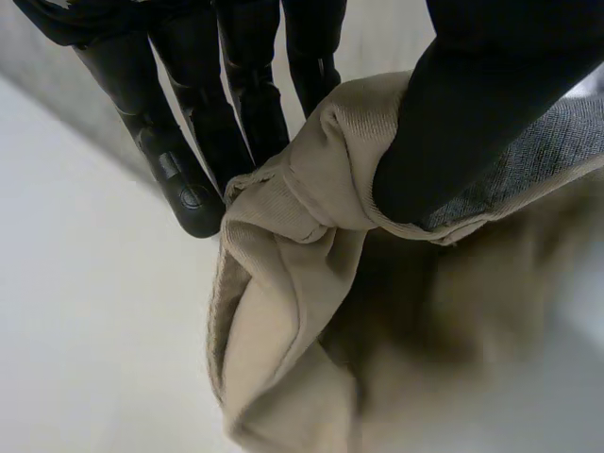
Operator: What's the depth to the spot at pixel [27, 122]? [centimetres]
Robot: 48.0 cm.
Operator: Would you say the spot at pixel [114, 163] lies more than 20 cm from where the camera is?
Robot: Yes.
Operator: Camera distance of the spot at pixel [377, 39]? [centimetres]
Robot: 52.9 cm.
